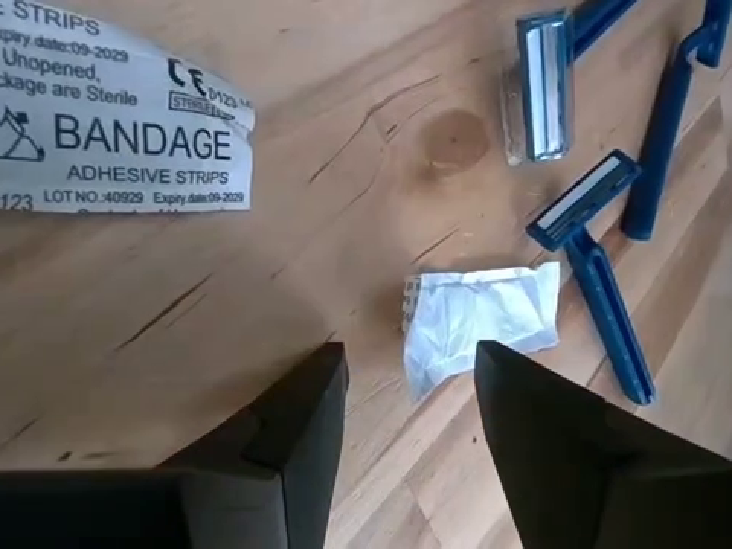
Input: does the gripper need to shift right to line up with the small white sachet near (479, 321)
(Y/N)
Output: Y
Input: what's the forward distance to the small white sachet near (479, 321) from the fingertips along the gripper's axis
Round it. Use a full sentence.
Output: Only counting the approach direction, the small white sachet near (479, 321) is forward of the fingertip plane by 1 cm.
